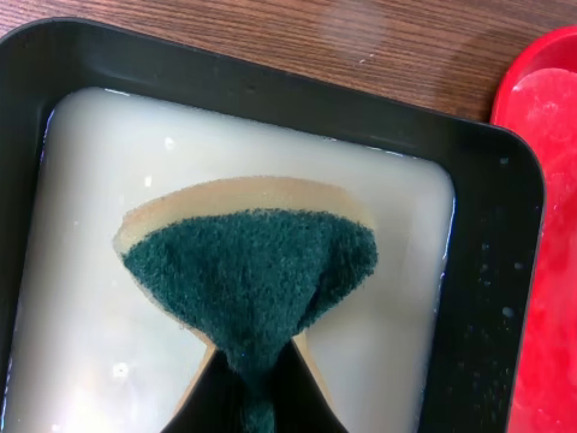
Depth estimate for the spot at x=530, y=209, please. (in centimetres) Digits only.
15.0
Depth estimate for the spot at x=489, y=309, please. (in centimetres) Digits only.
15.9
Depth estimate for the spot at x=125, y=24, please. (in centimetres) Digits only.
14.4
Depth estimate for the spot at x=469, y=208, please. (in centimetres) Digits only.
17.4
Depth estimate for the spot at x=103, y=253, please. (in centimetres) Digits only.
14.1
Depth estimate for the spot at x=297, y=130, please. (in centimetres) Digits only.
15.9
